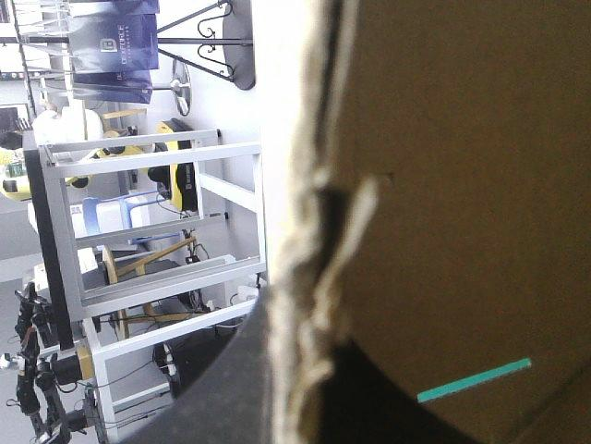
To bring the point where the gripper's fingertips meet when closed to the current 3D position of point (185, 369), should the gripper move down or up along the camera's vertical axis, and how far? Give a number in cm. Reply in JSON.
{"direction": "down", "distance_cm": 99.1}

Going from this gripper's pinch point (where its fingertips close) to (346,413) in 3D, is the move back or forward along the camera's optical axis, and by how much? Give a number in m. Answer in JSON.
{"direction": "back", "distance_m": 0.054}

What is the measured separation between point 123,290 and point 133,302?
0.498ft

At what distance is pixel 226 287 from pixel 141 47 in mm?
1864

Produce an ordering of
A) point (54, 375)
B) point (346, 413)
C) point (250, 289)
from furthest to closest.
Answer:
point (250, 289) → point (54, 375) → point (346, 413)

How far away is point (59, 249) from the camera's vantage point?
7.653 ft

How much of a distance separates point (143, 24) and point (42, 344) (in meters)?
2.19

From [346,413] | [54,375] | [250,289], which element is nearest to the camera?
[346,413]

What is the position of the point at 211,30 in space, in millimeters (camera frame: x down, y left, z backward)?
(-1282, 609, -3496)

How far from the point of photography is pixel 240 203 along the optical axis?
3.36m

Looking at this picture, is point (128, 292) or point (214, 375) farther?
point (128, 292)

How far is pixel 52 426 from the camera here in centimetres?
244.1

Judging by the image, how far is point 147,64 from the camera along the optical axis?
3.35 meters

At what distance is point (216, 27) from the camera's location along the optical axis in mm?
3436

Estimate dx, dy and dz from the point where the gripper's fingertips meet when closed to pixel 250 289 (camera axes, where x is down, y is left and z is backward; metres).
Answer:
(0.608, 0.293, -3.100)

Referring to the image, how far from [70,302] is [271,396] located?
2605 millimetres

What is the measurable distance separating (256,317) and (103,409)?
9.117 ft

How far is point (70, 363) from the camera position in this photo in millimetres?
2461

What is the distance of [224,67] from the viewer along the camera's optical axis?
353.7cm

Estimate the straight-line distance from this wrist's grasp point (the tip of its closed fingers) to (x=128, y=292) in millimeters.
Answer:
2684

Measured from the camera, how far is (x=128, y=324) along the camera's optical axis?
11.551ft

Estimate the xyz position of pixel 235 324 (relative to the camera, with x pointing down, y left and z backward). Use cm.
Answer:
(82.0, 36.8, -300.5)

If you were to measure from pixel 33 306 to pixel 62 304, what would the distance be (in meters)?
0.22

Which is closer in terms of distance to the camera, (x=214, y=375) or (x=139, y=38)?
(x=214, y=375)

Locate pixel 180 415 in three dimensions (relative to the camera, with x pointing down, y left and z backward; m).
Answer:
(0.030, 0.015, -0.064)

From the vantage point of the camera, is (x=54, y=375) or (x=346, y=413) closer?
(x=346, y=413)

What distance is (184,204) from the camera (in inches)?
181.40
